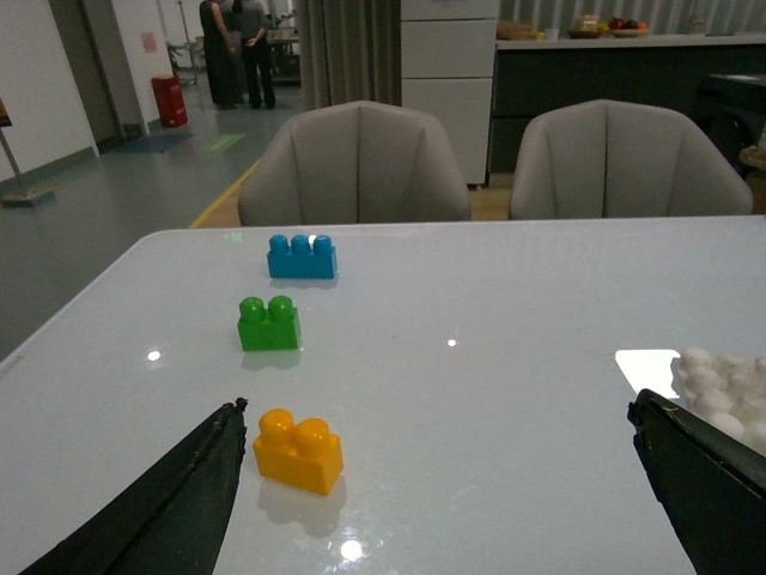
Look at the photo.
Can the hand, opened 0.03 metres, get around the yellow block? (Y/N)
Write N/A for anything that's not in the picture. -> N
